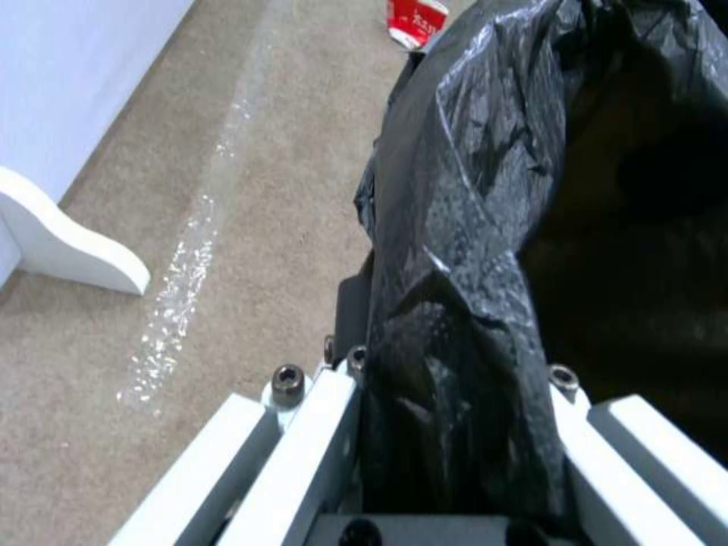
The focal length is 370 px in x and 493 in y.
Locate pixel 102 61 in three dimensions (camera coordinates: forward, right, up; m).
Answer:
(0.551, -0.394, 0.236)

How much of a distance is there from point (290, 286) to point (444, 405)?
474 millimetres

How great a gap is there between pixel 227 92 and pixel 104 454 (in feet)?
1.720

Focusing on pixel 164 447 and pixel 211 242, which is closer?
pixel 164 447

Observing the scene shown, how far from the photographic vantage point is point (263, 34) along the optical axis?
0.850 m

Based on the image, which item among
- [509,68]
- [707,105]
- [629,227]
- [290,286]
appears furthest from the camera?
[290,286]

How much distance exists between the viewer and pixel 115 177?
570 mm

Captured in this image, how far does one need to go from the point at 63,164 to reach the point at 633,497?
642 mm

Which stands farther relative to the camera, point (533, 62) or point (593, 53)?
point (593, 53)

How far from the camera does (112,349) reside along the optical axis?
1.480ft

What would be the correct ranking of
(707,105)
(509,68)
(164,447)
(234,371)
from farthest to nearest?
(234,371)
(164,447)
(707,105)
(509,68)

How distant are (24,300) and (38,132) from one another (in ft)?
0.518

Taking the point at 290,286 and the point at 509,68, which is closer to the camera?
the point at 509,68

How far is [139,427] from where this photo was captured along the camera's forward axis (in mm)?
416

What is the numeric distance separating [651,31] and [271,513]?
179mm

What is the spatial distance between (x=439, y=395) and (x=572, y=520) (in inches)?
1.27

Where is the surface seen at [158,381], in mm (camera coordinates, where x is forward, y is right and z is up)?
(444, -249, -100)

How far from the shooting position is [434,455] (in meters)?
0.085

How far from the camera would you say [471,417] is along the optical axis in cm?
8.4

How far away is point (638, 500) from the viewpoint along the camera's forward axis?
6.8cm

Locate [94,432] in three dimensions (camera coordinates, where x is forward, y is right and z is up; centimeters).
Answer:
(40.4, -29.9, -13.5)

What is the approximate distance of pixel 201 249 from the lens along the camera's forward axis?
0.543 metres

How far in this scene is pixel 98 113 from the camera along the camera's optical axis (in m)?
0.557
